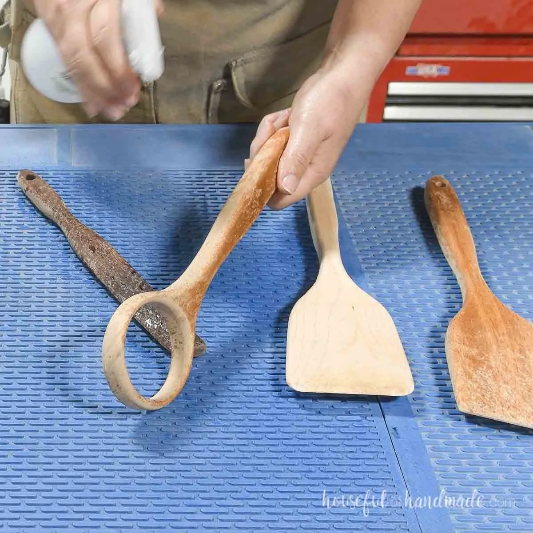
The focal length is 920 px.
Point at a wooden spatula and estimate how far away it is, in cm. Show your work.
Position in the image: (341, 324)
Endpoints: (309, 194), (357, 392)
Apparent size = √((357 - 309)² + (392 - 194)²) = 204 px
Real size ≈ 18.9 cm
Depth = focal length · real size / apparent size = 920 · 18.9 / 204 = 85.2 cm
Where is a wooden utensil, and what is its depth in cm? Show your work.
Position in the image: (191, 283)
Endpoints: (119, 398), (287, 127)
Apparent size = √((287 - 119)² + (398 - 127)²) = 319 px
Real size ≈ 27.1 cm
Depth = focal length · real size / apparent size = 920 · 27.1 / 319 = 78.2 cm
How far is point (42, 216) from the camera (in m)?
0.99
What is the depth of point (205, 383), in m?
0.83
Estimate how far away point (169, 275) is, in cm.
92.8
